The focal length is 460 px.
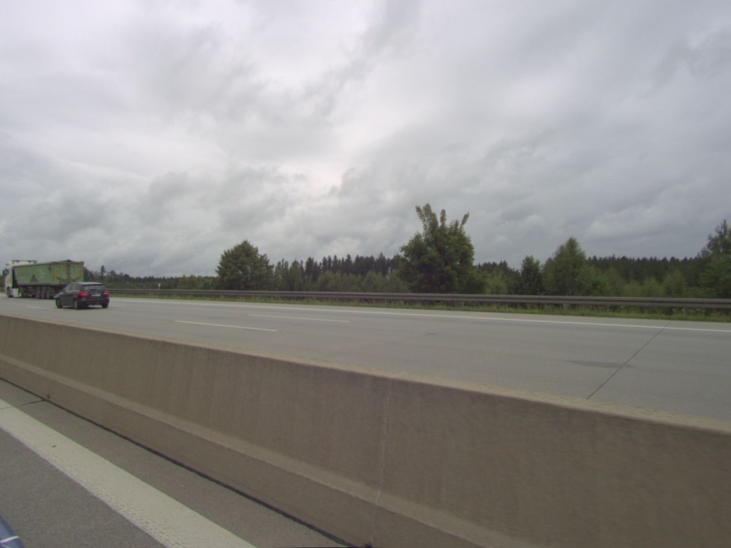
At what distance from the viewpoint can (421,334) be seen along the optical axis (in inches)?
529

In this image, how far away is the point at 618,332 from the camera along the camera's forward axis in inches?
537

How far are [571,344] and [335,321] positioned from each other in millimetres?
8676

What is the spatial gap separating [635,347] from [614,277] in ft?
168

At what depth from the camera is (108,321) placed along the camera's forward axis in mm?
18565

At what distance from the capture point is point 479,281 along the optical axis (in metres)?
30.1

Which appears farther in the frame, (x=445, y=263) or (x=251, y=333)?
(x=445, y=263)

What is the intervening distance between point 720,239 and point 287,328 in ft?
164

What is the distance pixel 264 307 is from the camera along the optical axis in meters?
26.8

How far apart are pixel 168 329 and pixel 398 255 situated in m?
17.3

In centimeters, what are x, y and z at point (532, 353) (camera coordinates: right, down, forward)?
(344, 160, 973)

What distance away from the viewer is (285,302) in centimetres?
3026

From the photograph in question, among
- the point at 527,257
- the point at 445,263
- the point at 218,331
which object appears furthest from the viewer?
the point at 527,257

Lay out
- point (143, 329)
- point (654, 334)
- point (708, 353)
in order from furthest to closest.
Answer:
1. point (143, 329)
2. point (654, 334)
3. point (708, 353)

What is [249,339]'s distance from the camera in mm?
12574

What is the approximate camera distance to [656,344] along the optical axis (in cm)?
1114

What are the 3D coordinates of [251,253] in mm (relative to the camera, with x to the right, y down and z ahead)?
(-11110, -1938, 43470)

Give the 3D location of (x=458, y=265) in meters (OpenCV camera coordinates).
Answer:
(5.50, -0.53, 27.69)

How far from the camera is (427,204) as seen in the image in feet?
98.4

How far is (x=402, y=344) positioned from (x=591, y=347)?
4.22 metres

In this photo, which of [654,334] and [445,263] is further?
[445,263]

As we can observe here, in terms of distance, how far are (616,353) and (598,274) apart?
57.9 meters

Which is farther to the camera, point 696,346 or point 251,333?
point 251,333
